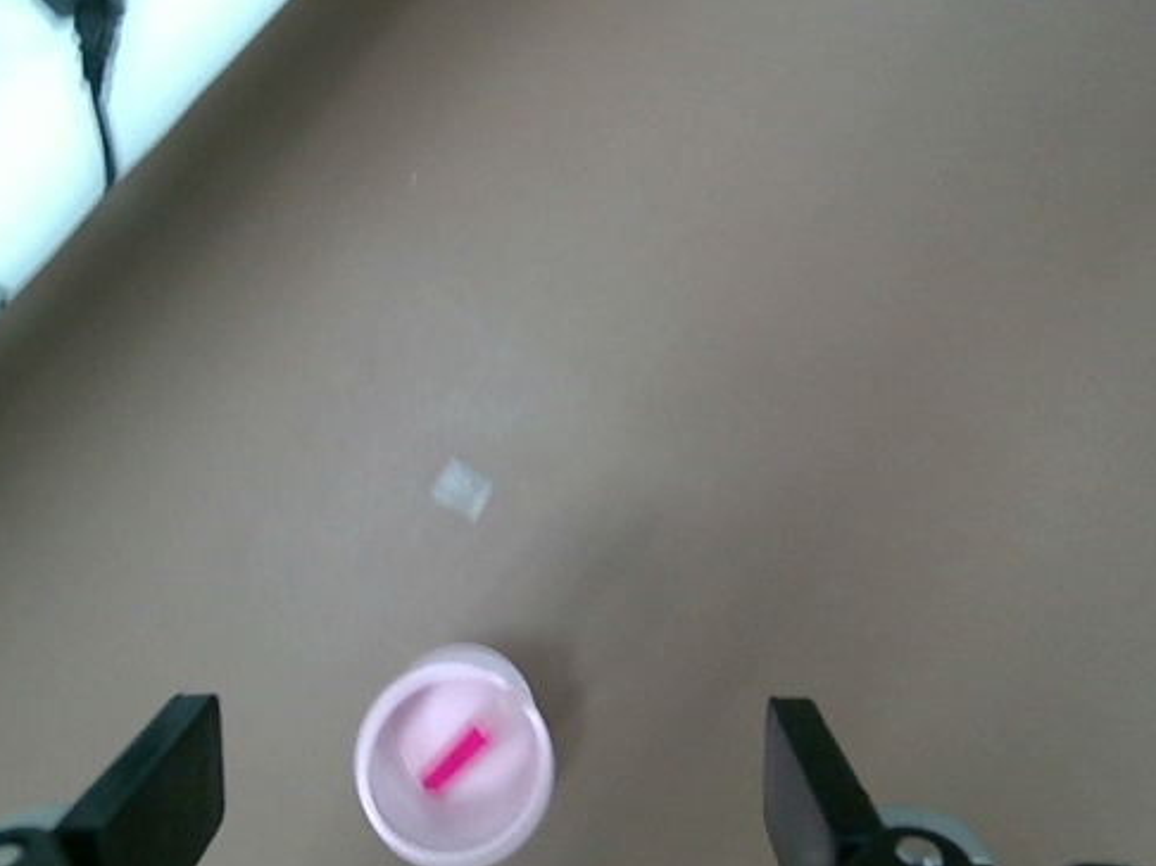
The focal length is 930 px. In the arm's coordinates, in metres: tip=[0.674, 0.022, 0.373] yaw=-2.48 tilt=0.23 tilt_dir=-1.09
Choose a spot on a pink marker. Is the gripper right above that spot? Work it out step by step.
Pink marker: pixel (479, 738)
Spot straight below the gripper: (514, 566)
Offset right in the image: about -0.020 m
Offset up in the image: about -0.092 m
Image right, in the arm's axes = (cos(yaw), sin(yaw)) = (cos(-2.48), sin(-2.48)) = (-0.789, -0.614)
Image up, in the arm's axes = (-sin(yaw), cos(yaw)) = (0.614, -0.789)
Move = offset right * image right + offset up * image up = -0.020 * (-0.789, -0.614) + (-0.092) * (0.614, -0.789) = (-0.041, 0.085) m
Target = tip + move = (0.674, 0.022) + (-0.041, 0.085) = (0.633, 0.107) m
Length of the move = sqrt((-0.041)^2 + 0.085^2) = 0.094 m
Lined up (within 0.02 m)? 0.094 >= 0.02, so no
